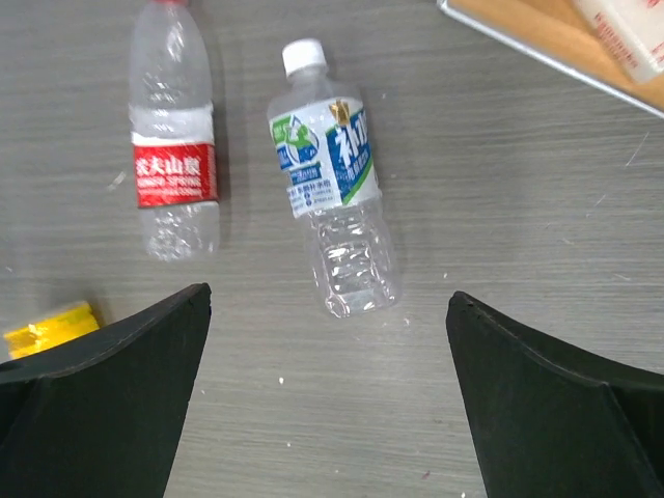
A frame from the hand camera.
Q1. Is it a move to the right to line the TCP up with the red label @ (x=173, y=173)? Answer yes or no.
A1. No.

Q2. How far in front of the tool tip does the red label @ (x=173, y=173) sit along the tool axis, ignoring sideways offset, in centimetres?
A2. 15.4 centimetres.

Q3. In this picture, how far from the camera is the blue-white label @ (x=322, y=139), in centimetres?
A3. 27.1 centimetres.

Q4. What is the lateral distance, with direction, from the gripper tips to the blue-white label @ (x=322, y=139), in centimetres?
A4. 0.5 centimetres to the left.

